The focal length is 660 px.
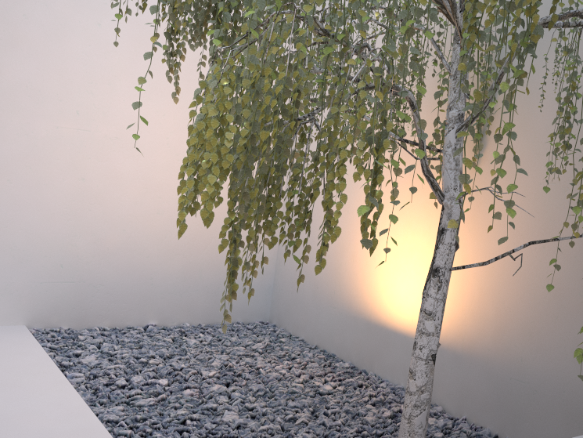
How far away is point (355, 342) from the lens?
3.87 m

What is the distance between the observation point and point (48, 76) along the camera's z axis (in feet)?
13.4

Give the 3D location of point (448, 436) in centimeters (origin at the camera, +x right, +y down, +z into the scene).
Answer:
(69, 97, 283)

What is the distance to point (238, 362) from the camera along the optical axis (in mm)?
3803

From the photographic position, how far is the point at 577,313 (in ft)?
8.14

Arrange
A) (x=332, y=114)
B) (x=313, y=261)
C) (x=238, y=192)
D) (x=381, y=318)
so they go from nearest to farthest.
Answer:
(x=332, y=114) < (x=238, y=192) < (x=381, y=318) < (x=313, y=261)

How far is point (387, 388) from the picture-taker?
344 centimetres

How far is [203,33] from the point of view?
2.39 metres

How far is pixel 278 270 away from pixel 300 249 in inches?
13.4

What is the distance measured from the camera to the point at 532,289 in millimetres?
2704

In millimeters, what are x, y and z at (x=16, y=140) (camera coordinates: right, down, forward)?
(-1443, -412, 4039)

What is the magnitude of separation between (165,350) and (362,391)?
3.82ft

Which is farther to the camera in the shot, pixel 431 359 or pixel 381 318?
pixel 381 318

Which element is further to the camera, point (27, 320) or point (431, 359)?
point (27, 320)

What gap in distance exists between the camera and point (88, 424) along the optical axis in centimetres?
269

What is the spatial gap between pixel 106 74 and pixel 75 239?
965 mm

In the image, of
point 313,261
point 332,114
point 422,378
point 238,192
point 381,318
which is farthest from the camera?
point 313,261

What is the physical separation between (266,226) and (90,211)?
2.61 metres

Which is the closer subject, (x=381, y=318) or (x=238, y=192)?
(x=238, y=192)

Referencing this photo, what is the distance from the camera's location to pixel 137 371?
349 cm

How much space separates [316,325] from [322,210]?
29.1 inches

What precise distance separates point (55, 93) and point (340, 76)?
2.72 meters

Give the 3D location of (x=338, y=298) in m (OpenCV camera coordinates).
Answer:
(0.29, 0.48, 4.07)
